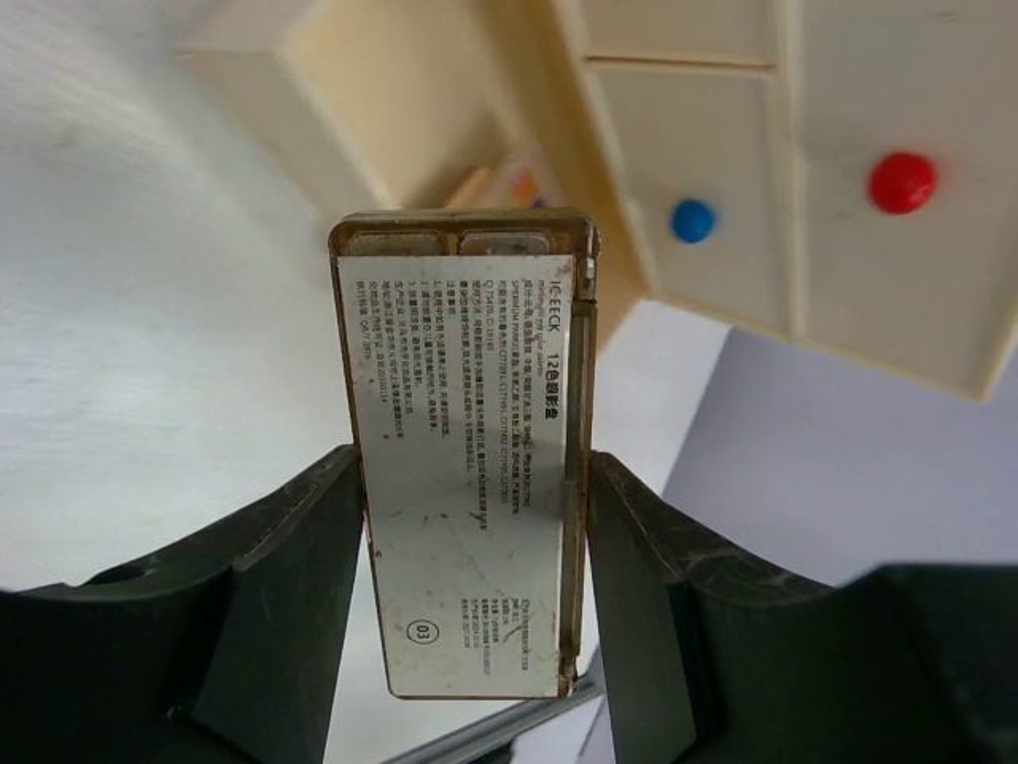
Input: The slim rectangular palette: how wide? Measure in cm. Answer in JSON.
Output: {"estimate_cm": 4.9}
